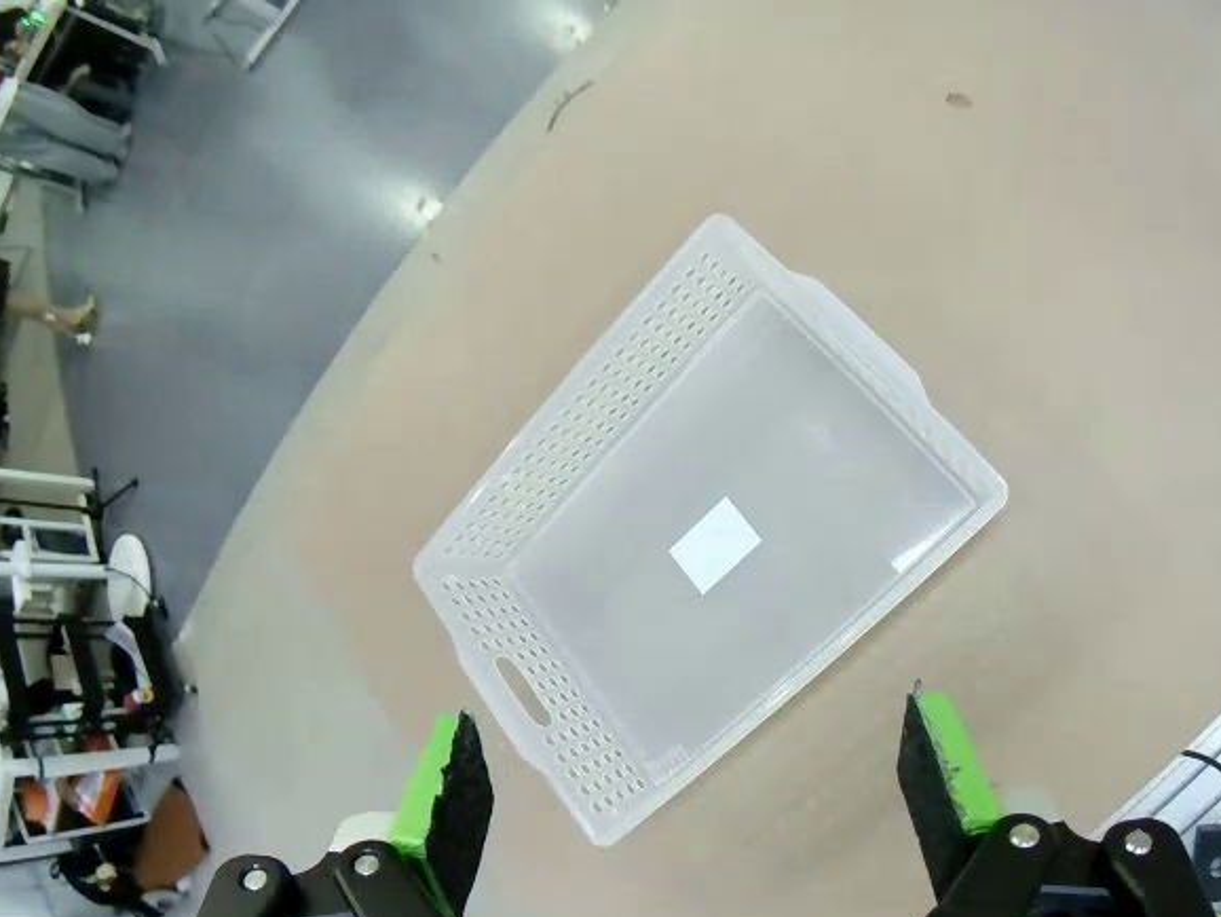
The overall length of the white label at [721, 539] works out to 5.0 centimetres.
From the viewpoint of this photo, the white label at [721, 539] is 46.0 centimetres away.
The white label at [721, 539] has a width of 3.5 centimetres.
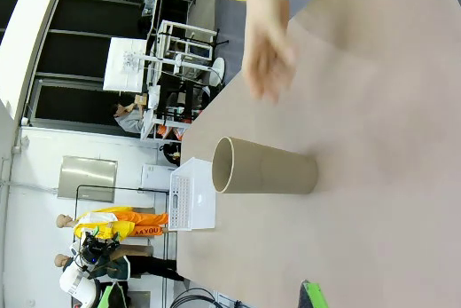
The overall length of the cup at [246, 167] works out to 17.3 centimetres.
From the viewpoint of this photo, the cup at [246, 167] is 45.2 centimetres away.
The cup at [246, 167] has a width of 7.1 centimetres.
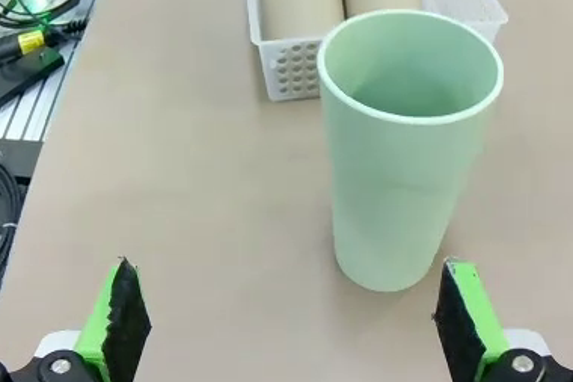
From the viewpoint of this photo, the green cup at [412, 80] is 29.3 centimetres away.
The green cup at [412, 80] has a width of 7.1 centimetres.
